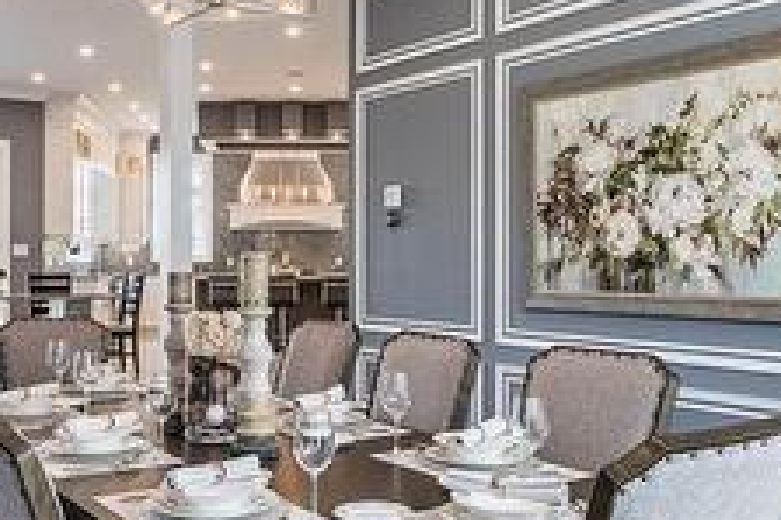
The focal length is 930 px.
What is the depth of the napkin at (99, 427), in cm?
245.6
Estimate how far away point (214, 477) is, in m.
1.920
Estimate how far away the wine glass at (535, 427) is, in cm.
210.0
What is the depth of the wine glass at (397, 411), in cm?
251.9
